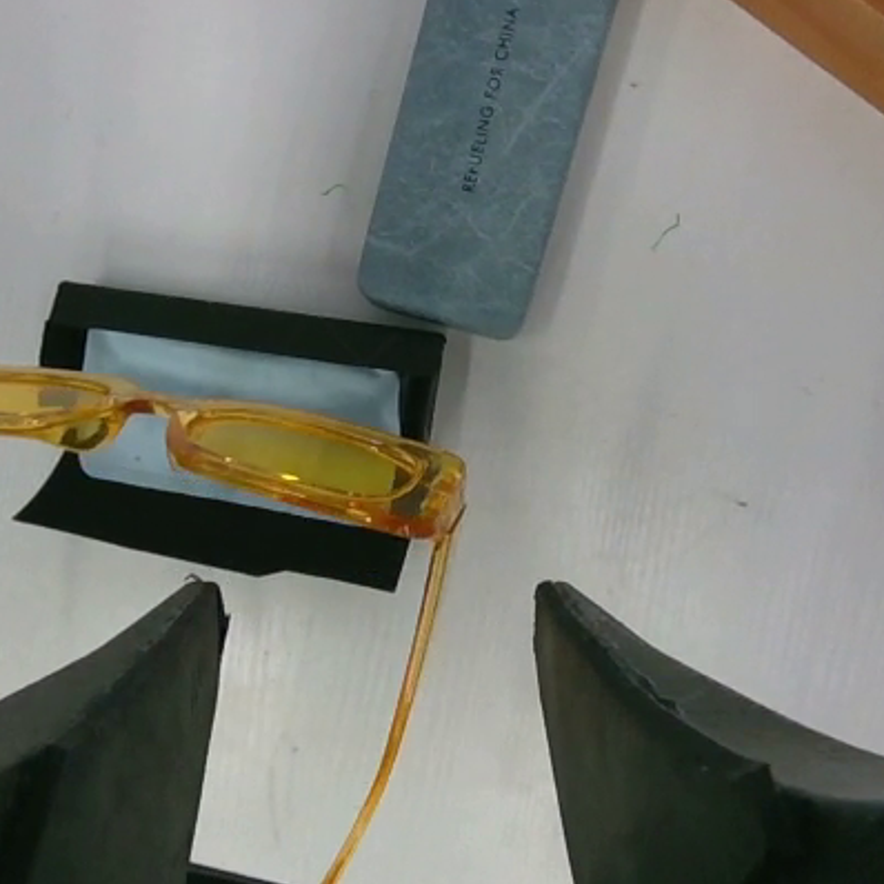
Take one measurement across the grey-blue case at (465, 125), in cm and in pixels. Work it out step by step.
Real size ≈ 6.5 cm
Edge pixels: (401, 108), (572, 155)
Size in pixels = √((572 − 401)² + (155 − 108)²) = 177 px
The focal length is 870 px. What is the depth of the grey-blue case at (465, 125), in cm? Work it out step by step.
Distance = focal length × real size / size in pixels = 870 × 6.5 / 177 = 31.9 cm
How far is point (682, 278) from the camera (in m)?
0.342
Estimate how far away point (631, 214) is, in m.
0.343
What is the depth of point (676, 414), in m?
0.348
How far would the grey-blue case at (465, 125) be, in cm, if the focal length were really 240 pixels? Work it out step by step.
Distance = focal length × real size / size in pixels = 240 × 6.5 / 177 = 8.8 cm
